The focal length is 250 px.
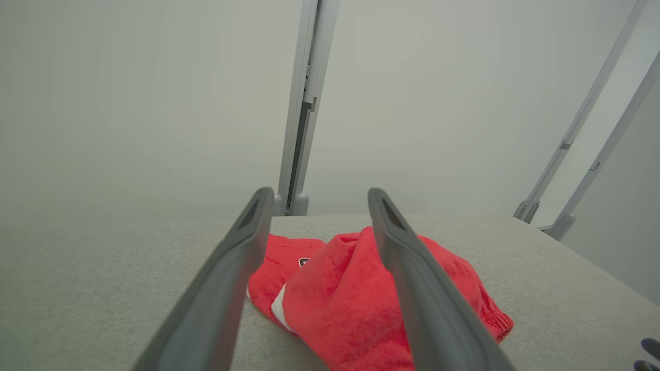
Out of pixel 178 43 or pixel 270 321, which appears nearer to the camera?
pixel 270 321

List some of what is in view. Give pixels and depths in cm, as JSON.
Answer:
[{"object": "red shorts", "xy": [340, 304], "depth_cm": 16.6}]

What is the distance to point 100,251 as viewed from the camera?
0.848 feet

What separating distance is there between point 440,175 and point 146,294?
31.84 inches

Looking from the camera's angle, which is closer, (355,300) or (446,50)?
(355,300)

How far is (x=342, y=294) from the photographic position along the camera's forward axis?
0.554 ft

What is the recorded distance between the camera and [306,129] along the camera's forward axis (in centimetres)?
61.4

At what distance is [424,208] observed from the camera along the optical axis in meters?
0.870

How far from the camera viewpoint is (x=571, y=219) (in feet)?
3.390

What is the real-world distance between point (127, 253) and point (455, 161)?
84.4 cm

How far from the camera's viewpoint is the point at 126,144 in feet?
1.618

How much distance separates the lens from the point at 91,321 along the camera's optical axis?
191 mm

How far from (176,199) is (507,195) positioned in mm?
1140

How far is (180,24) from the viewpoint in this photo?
0.435 m

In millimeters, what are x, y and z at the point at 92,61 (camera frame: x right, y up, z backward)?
(-409, 204, -415)

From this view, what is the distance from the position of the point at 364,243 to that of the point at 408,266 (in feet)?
0.408

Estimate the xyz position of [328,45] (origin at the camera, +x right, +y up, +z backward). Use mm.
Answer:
(-1, 285, -534)

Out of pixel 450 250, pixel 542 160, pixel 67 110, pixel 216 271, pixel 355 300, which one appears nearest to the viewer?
pixel 216 271
